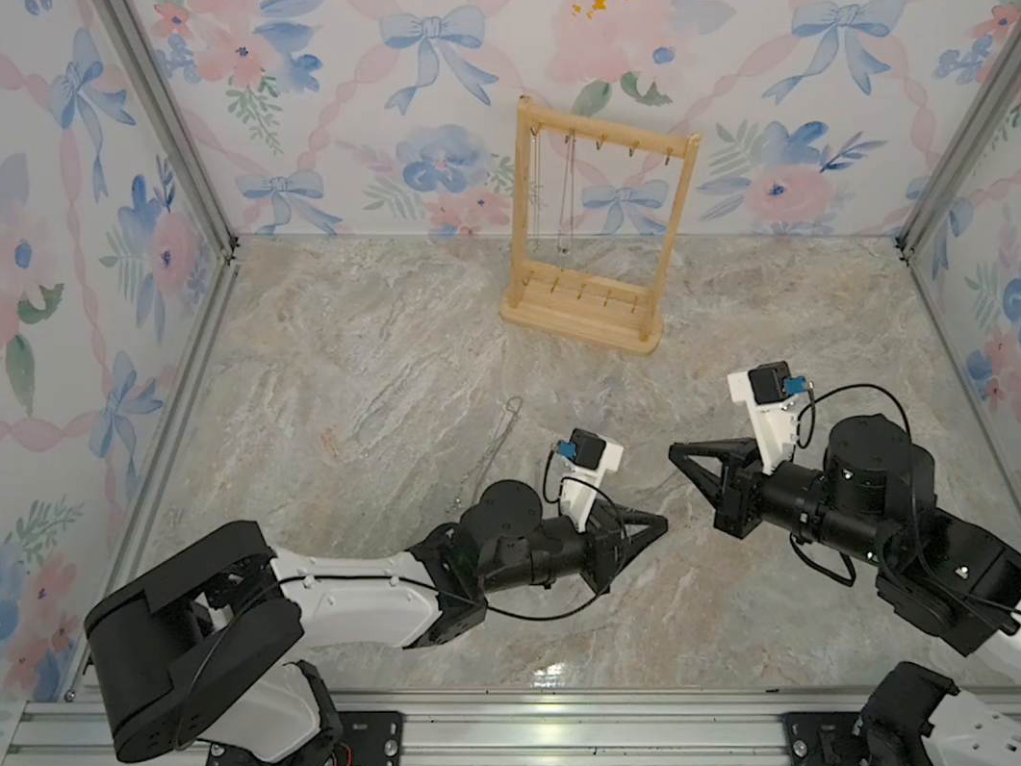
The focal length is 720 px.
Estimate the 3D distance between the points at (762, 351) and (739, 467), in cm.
52.0
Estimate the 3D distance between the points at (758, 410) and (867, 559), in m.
0.14
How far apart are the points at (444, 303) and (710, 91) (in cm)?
51.7
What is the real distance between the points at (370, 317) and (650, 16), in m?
0.60
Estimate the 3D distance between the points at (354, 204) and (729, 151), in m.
0.62
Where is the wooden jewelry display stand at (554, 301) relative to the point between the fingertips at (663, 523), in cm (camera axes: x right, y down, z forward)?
-10.0, -23.9, 35.4
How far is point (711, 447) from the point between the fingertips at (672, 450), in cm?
5.3
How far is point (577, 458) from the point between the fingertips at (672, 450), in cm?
9.4
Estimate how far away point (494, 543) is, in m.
0.62
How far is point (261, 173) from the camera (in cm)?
116.8
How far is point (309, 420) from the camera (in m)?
1.01
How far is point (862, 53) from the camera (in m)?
1.01
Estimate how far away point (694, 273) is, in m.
1.20
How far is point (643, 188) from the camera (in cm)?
118.3
